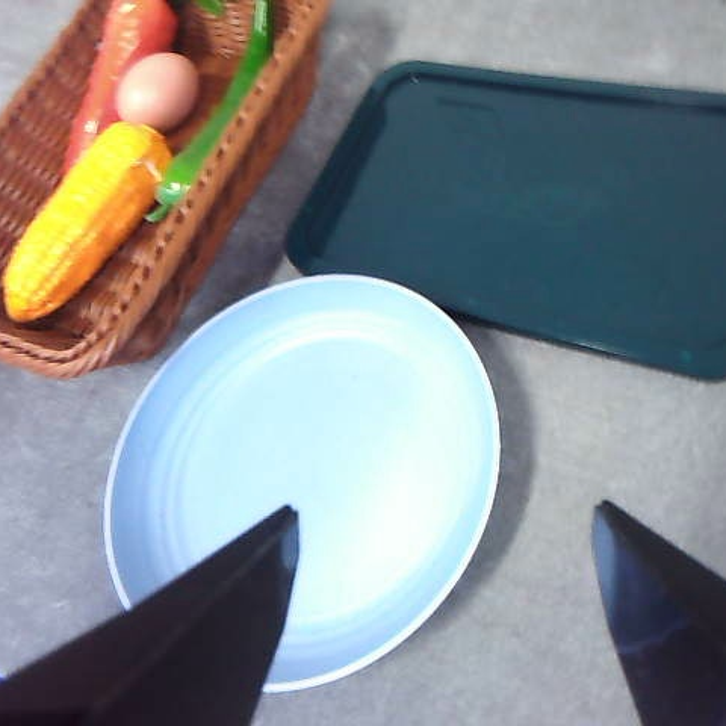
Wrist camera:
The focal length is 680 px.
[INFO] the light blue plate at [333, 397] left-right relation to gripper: left
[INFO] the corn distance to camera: 39.2 centimeters
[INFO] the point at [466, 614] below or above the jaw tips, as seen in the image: below
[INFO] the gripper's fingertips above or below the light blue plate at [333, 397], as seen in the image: below
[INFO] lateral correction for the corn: left
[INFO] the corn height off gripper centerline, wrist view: 1.3 centimeters up
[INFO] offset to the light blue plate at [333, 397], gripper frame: 5.9 centimeters left / 7.5 centimeters down / 22.3 centimeters forward
